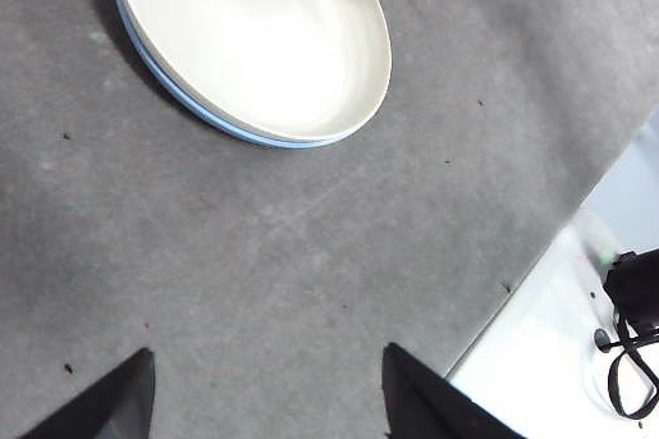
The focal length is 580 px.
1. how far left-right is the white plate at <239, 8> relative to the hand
Seen from the wrist camera, the white plate at <239, 8> is offset from the fingertips by 2.2 centimetres to the left.
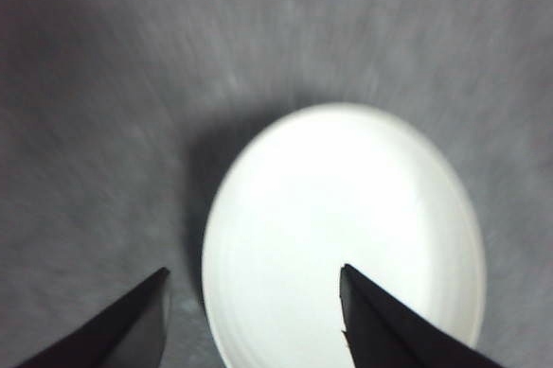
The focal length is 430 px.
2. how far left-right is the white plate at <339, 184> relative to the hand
Seen from the wrist camera, the white plate at <339, 184> is offset from the fingertips by 5.8 centimetres to the right.
